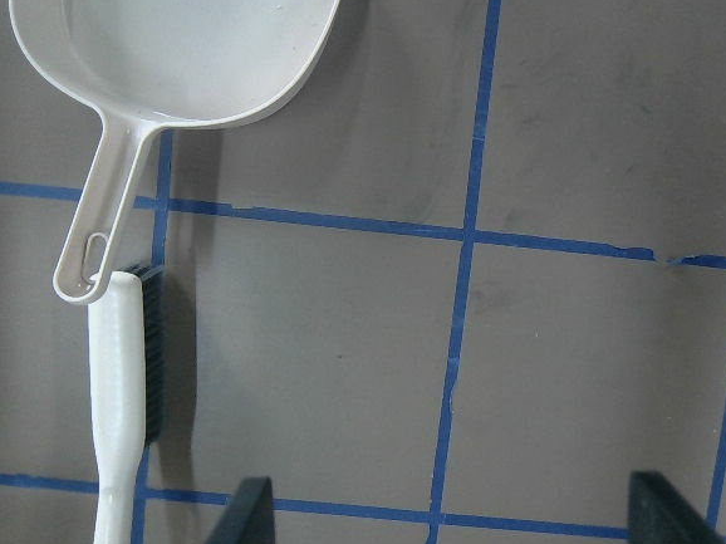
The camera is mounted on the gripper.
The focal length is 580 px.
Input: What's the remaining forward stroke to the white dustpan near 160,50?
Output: 30.7 centimeters
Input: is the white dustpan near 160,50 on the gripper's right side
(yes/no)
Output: no
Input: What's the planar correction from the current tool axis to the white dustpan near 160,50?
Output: 20.1 centimeters to the left, 20.4 centimeters up
